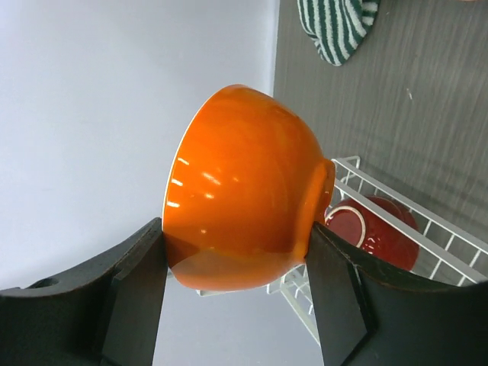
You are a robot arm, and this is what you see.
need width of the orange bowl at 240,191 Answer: 6.4 cm
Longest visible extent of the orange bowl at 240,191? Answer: 9.6 cm
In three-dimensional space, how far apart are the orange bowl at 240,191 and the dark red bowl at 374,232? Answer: 24.1 cm
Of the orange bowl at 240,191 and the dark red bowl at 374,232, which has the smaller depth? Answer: The orange bowl
